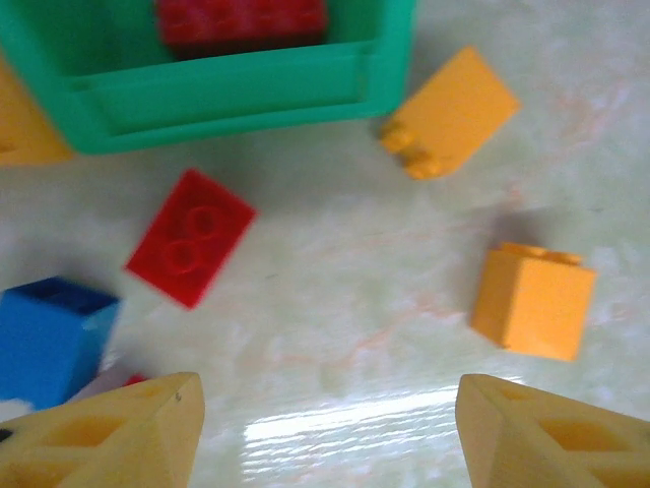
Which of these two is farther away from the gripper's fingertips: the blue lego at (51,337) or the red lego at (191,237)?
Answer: the blue lego
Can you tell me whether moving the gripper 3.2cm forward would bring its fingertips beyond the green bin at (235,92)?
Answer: no
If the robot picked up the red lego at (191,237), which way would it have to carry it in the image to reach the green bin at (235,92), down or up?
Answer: up
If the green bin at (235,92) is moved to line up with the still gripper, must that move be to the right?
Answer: yes
